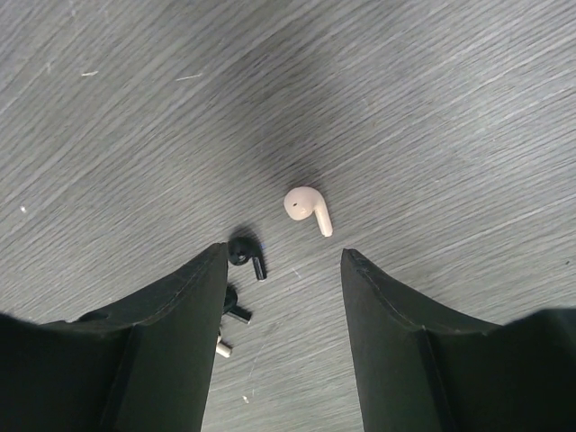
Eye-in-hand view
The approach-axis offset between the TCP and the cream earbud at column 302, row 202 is 2.9 centimeters.
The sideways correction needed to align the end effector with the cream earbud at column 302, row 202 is 0.9 centimeters right.
